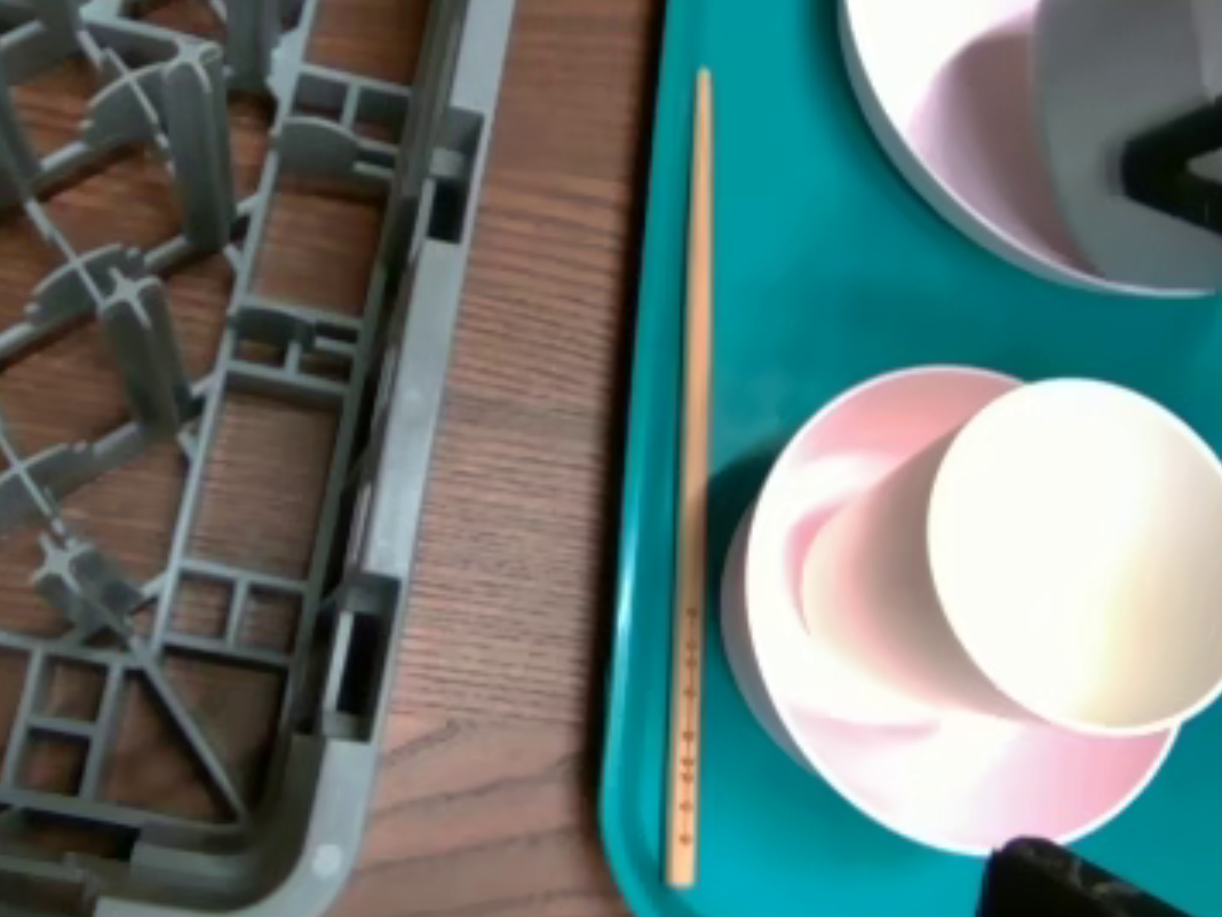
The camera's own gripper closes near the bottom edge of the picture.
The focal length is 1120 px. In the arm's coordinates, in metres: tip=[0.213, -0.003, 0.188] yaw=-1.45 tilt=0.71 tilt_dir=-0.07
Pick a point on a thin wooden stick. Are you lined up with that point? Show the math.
Thin wooden stick: pixel (701, 145)
Where the gripper would land, going straight down: (348, 817)
Offset right in the picture ≈ 0.109 m
Offset up in the picture ≈ 0.189 m
Picture right, in the arm's axes = (cos(yaw), sin(yaw)) = (cos(-1.45), sin(-1.45)) = (0.121, -0.993)
Picture up, in the arm's axes = (-sin(yaw), cos(yaw)) = (0.993, 0.121)
Move = offset right · picture right + offset up · picture up = 0.109 · (0.121, -0.993) + 0.189 · (0.993, 0.121) = (0.201, -0.085) m
Goal = tip + move = (0.213, -0.003) + (0.201, -0.085) = (0.414, -0.088) m
Length of the move = √(0.201² + (-0.085)²) = 0.218 m
Lined up (within 0.02 m)? 0.218 ≥ 0.02, so no
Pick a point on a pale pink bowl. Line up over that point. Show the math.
Pale pink bowl: pixel (969, 781)
Where the gripper would land, going straight down: (348, 817)
Offset right in the picture ≈ 0.159 m
Offset up in the picture ≈ 0.005 m
Picture right, in the arm's axes = (cos(yaw), sin(yaw)) = (cos(-1.45), sin(-1.45)) = (0.121, -0.993)
Picture up, in the arm's axes = (-sin(yaw), cos(yaw)) = (0.993, 0.121)
Move = offset right · picture right + offset up · picture up = 0.159 · (0.121, -0.993) + 0.005 · (0.993, 0.121) = (0.024, -0.157) m
Goal = tip + move = (0.213, -0.003) + (0.024, -0.157) = (0.237, -0.160) m
Length of the move = √(0.024² + (-0.157)²) = 0.159 m
Already lined up (within 0.02 m)? 0.159 ≥ 0.02, so no
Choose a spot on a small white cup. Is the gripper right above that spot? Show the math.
Small white cup: pixel (1031, 589)
Where the gripper would land, going straight down: (348, 817)
Offset right in the picture ≈ 0.147 m
Offset up in the picture ≈ 0.046 m
Picture right, in the arm's axes = (cos(yaw), sin(yaw)) = (cos(-1.45), sin(-1.45)) = (0.121, -0.993)
Picture up, in the arm's axes = (-sin(yaw), cos(yaw)) = (0.993, 0.121)
Move = offset right · picture right + offset up · picture up = 0.147 · (0.121, -0.993) + 0.046 · (0.993, 0.121) = (0.063, -0.140) m
Goal = tip + move = (0.213, -0.003) + (0.063, -0.140) = (0.276, -0.143) m
Length of the move = √(0.063² + (-0.140)²) = 0.154 m
Lined up (within 0.02 m)? 0.154 ≥ 0.02, so no
